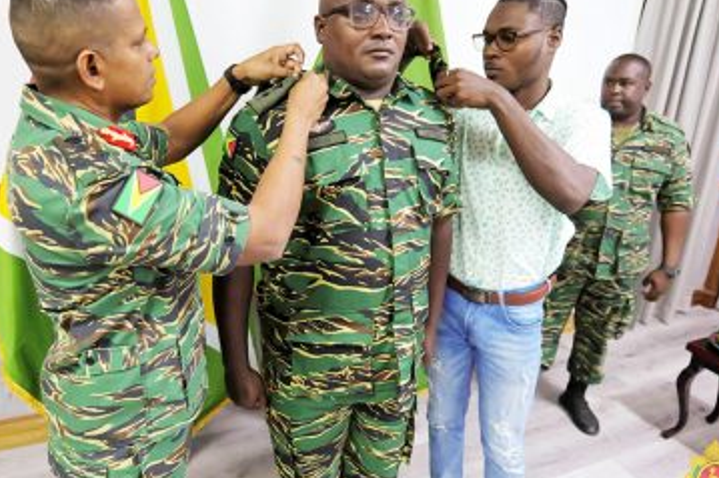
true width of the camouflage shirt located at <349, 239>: 47 cm
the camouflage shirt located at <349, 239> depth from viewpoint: 133 cm
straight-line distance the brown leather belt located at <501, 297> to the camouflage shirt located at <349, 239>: 46 cm
